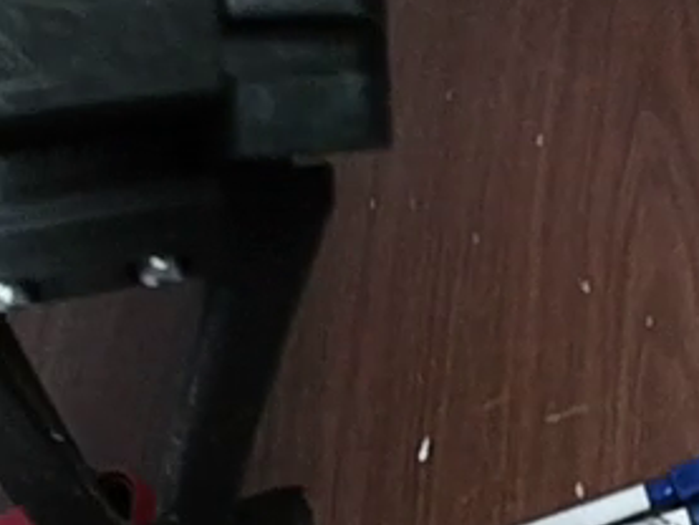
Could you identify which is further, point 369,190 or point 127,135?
point 369,190

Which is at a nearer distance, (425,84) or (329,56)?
(329,56)

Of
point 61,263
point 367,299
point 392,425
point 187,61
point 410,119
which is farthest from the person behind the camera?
point 410,119

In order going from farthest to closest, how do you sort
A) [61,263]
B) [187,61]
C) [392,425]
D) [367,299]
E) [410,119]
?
[410,119], [367,299], [392,425], [61,263], [187,61]

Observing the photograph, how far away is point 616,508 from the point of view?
0.901 ft

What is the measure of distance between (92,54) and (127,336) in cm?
36.4

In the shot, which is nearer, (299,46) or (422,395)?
(299,46)

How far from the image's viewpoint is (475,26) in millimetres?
467

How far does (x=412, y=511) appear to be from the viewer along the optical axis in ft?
1.03

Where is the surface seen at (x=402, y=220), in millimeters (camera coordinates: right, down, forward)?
(25, -20, 401)

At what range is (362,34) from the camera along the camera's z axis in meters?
0.09

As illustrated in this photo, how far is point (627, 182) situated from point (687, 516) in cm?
16.0

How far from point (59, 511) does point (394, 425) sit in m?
0.23

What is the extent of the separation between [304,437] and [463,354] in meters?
0.08

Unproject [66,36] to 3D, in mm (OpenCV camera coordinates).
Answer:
(-28, -22, 79)

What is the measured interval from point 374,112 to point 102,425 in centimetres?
34.5

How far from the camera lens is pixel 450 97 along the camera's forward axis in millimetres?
439

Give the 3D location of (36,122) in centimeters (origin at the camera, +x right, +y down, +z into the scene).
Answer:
(-3.2, -1.5, 8.4)

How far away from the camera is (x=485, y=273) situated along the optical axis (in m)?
0.36

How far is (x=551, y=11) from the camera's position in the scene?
1.485 feet

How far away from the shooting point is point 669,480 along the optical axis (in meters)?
0.27

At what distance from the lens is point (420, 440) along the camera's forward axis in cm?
33.0
